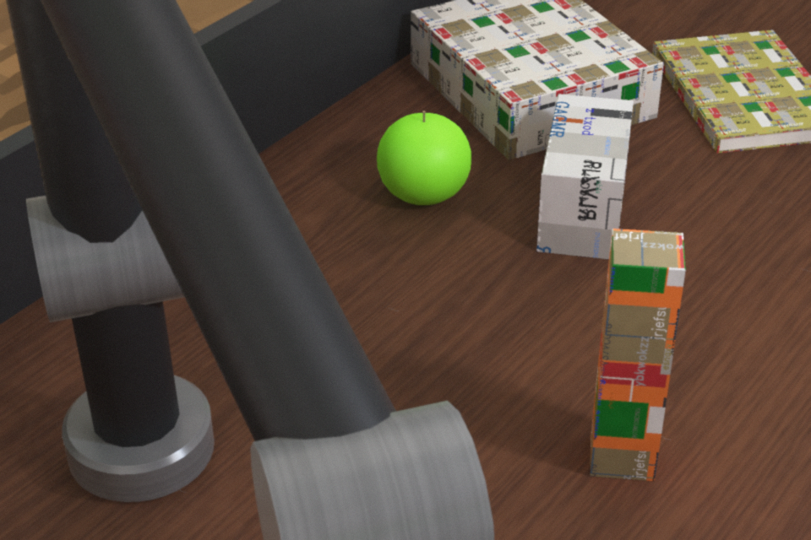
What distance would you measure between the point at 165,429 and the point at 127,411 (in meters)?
0.037

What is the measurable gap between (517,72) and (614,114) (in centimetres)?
13.3

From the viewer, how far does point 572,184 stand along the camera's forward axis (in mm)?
1131

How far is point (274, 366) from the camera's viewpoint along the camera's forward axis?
587 mm

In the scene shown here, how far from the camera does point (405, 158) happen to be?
118.7cm

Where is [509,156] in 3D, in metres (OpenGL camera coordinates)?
(0.097, 0.106, -1.289)

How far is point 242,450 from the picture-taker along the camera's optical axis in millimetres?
995

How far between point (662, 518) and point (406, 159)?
39.9 centimetres

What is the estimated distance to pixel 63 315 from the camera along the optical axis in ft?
2.835

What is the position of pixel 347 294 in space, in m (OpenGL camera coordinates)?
(-0.047, -0.020, -1.137)

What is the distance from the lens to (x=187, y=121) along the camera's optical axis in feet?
2.086

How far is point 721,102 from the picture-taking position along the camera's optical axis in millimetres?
1340

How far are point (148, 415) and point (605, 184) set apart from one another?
16.52 inches

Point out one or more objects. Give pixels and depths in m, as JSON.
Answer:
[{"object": "book", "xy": [741, 89], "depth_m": 1.359}]

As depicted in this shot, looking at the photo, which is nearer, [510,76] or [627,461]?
[627,461]

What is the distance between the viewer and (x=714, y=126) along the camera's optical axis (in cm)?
130.5

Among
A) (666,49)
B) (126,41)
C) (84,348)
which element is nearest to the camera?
(126,41)

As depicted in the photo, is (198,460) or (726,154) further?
(726,154)
